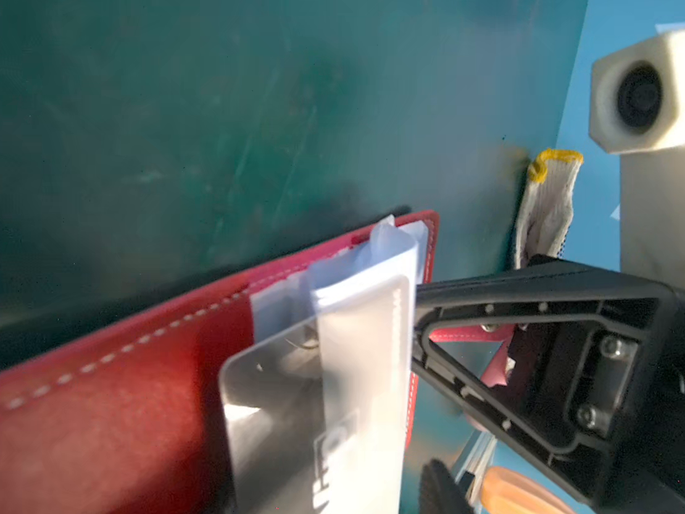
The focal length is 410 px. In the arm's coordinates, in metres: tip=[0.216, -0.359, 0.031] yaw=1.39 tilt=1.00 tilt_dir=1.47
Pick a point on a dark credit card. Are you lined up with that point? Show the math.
Dark credit card: pixel (278, 416)
Where the gripper would land if it went straight down: (307, 450)
Error right in the image ≈ -0.007 m
Error up in the image ≈ 0.014 m
Image right, in the arm's axes = (cos(yaw), sin(yaw)) = (cos(1.39), sin(1.39)) = (0.180, 0.984)
Image up, in the arm's axes = (-sin(yaw), cos(yaw)) = (-0.984, 0.180)
Move = error right · image right + error up · image up = -0.007 · (0.180, 0.984) + 0.014 · (-0.984, 0.180) = (-0.015, -0.004) m
New position = tip + move = (0.216, -0.359) + (-0.015, -0.004) = (0.201, -0.363) m
Distance to move = √((-0.015)² + (-0.004)²) = 0.016 m
Lined up (within 0.02 m)? 0.016 < 0.02, so yes
